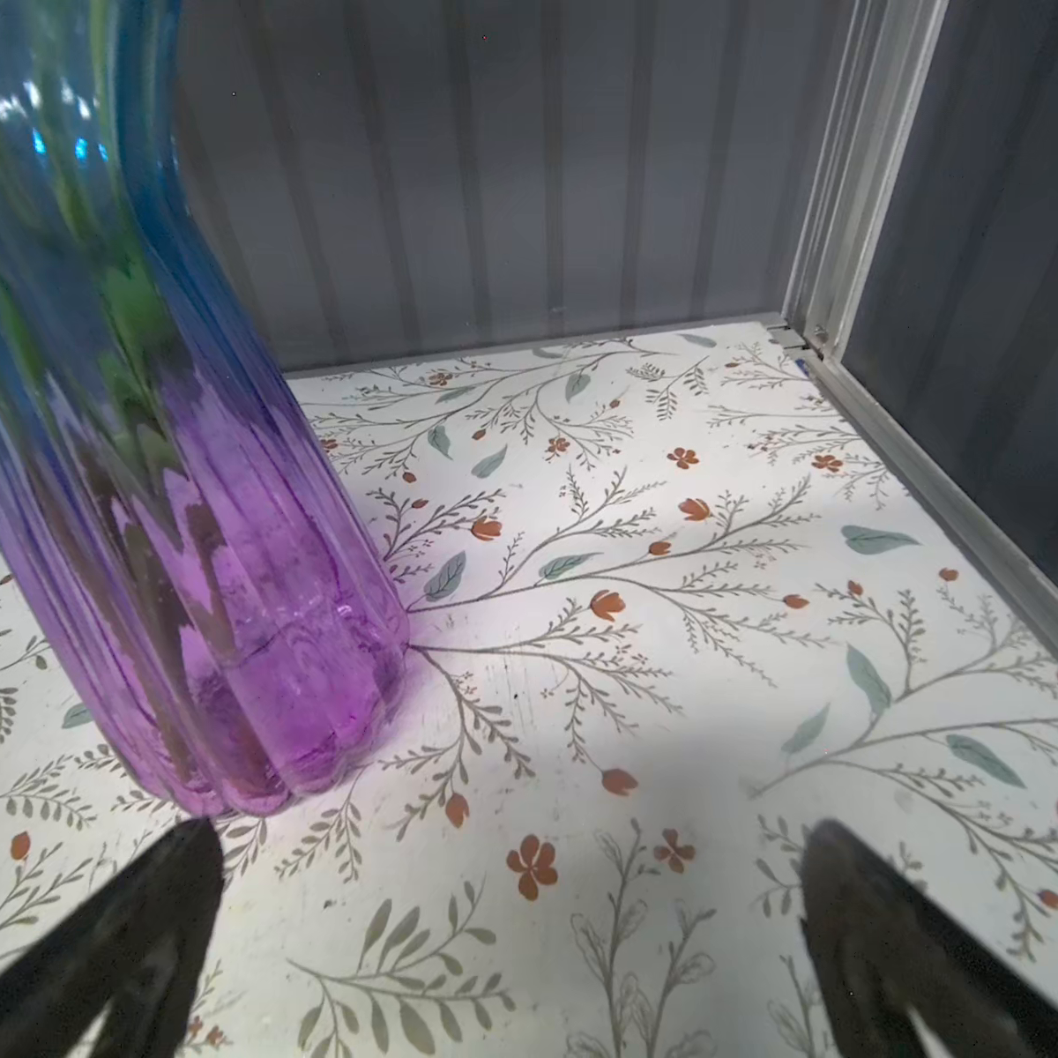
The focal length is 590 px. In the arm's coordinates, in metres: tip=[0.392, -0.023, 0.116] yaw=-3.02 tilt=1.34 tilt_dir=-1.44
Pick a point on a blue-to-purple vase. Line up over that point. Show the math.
Blue-to-purple vase: at (207, 586)
Where the gripper would land: (525, 1029)
Error right in the picture ≈ -0.075 m
Error up in the picture ≈ 0.067 m
Picture right, in the arm's axes = (cos(yaw), sin(yaw)) = (cos(-3.02), sin(-3.02)) = (-0.993, -0.121)
Picture up, in the arm's axes = (-sin(yaw), cos(yaw)) = (0.121, -0.993)
Move = error right · picture right + error up · picture up = -0.075 · (-0.993, -0.121) + 0.067 · (0.121, -0.993) = (0.083, -0.057) m
Goal = tip + move = (0.392, -0.023) + (0.083, -0.057) = (0.475, -0.080) m
Length of the move = √(0.083² + (-0.057)²) = 0.101 m
Lined up to begin with (within 0.02 m)? 0.101 ≥ 0.02, so no
